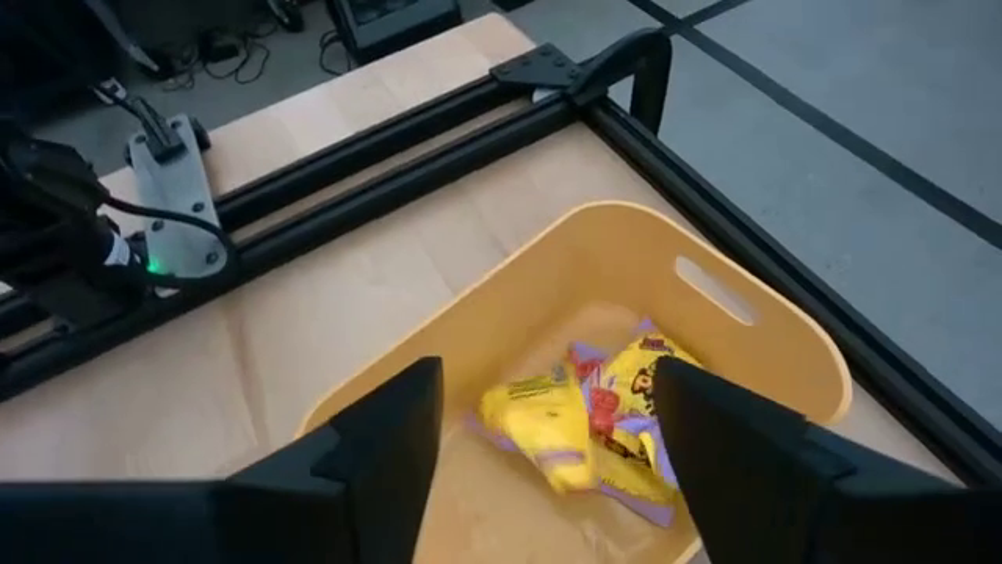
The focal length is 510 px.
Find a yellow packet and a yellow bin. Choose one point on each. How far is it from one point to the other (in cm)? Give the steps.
Yellow packet: at (534, 412), depth ≈ 24.8 cm
Yellow bin: at (614, 268), depth ≈ 27.9 cm
Difference across the image ≈ 8.5 cm
Depth difference = 27.9 − 24.8 = 3.1 cm
Distance = √(difference across the image² + depth difference²) = √(8.5² + 3.1²) = 9.0 cm
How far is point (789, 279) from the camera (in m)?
0.285
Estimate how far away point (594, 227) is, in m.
0.261
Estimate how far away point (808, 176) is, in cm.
145.5
